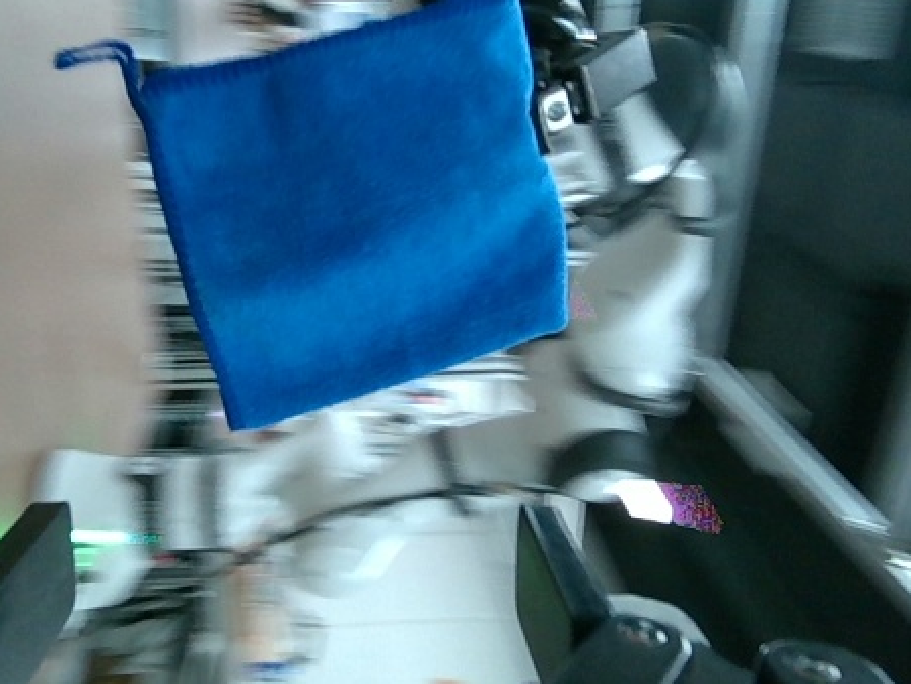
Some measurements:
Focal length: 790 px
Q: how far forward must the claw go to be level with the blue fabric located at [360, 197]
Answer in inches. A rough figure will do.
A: 5 inches
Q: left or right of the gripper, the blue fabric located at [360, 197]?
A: right
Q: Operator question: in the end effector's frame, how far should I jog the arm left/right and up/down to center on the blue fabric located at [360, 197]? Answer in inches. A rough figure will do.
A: 1 inch to the right; 3 inches up
